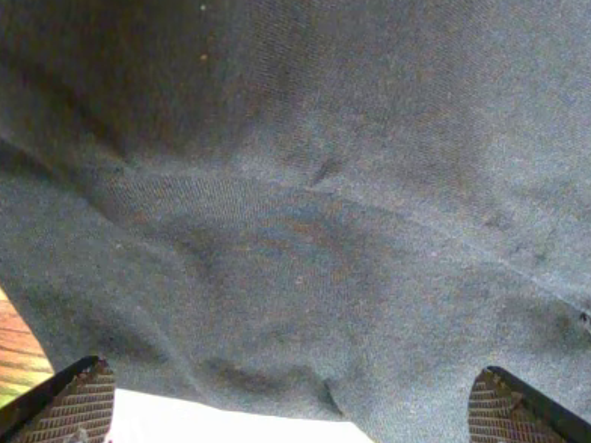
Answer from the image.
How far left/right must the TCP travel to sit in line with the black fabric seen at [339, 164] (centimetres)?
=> Right by 1.2 centimetres.
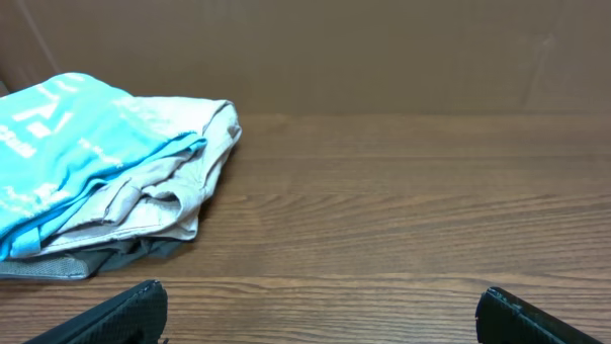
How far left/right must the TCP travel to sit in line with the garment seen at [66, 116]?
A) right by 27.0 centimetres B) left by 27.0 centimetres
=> B)
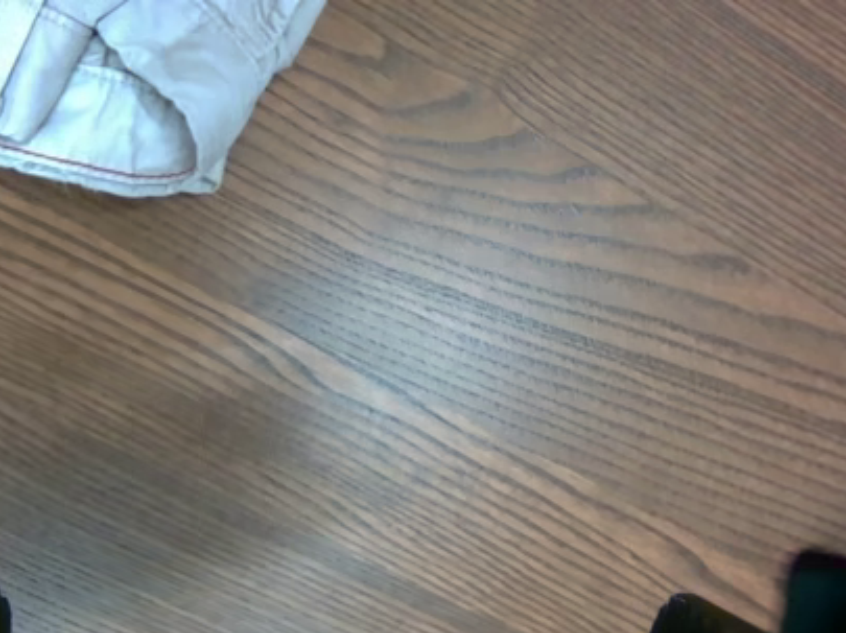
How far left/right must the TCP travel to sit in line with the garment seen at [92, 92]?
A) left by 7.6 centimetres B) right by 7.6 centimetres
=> A)
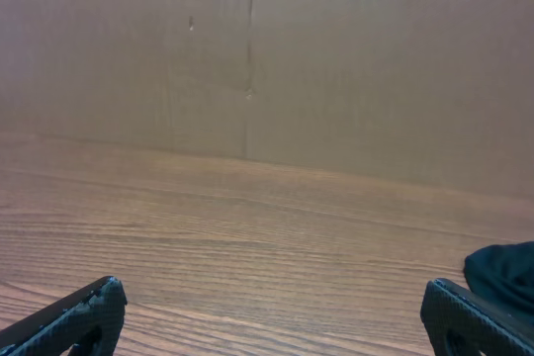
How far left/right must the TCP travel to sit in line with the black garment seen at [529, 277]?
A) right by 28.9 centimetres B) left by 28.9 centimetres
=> A)
